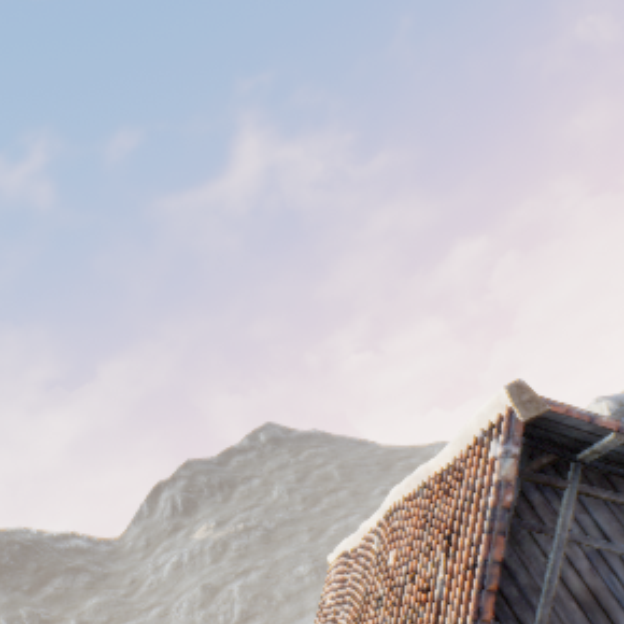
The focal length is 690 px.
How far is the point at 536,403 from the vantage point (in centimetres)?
614

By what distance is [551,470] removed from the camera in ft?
21.7

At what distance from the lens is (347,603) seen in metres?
9.90

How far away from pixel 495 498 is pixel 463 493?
2.74 ft

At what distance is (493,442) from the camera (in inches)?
243

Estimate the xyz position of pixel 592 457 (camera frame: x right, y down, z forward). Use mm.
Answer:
(2335, 1289, 6539)

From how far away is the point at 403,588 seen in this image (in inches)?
290

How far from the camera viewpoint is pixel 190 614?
2892 inches

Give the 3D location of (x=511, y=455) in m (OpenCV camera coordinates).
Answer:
(1.51, 1.17, 5.88)

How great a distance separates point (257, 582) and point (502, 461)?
7621cm

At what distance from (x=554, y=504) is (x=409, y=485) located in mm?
2234

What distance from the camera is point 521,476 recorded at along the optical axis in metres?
6.50

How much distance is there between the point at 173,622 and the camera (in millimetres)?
73171

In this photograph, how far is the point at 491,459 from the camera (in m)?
6.08

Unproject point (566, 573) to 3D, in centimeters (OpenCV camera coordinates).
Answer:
(202, 220, 618)
